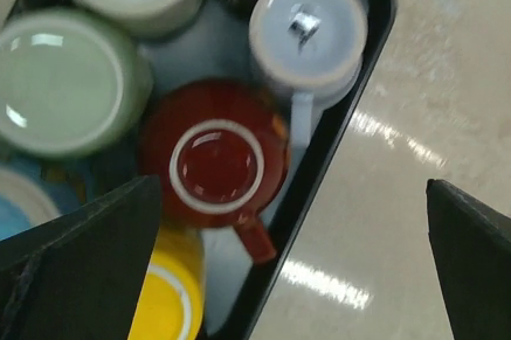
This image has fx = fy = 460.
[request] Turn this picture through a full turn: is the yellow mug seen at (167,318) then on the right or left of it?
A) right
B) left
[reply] B
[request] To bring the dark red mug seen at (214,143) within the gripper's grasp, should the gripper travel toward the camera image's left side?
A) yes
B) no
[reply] A
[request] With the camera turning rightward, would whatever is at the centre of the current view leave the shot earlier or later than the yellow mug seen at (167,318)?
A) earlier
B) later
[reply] B
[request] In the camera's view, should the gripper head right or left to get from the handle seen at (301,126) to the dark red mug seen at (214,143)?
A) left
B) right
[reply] A
